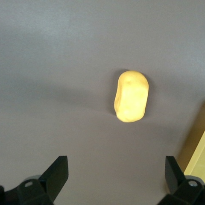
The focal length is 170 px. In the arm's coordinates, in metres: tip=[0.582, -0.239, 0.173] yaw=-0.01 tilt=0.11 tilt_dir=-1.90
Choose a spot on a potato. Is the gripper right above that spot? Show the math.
Potato: pixel (131, 96)
Where the gripper would land: (124, 122)
Error right in the image ~ 0.014 m
Error up in the image ~ 0.050 m
Image right, in the arm's axes = (cos(yaw), sin(yaw)) = (cos(-0.01), sin(-0.01)) = (1.000, -0.010)
Image up, in the arm's axes = (-sin(yaw), cos(yaw)) = (0.010, 1.000)
Move = error right * image right + error up * image up = 0.014 * (1.000, -0.010) + 0.050 * (0.010, 1.000) = (0.015, 0.050) m
New position = tip + move = (0.582, -0.239) + (0.015, 0.050) = (0.597, -0.189) m
Length of the move = sqrt(0.015**2 + 0.050**2) = 0.052 m
Lined up (within 0.02 m)? 0.052 >= 0.02, so no
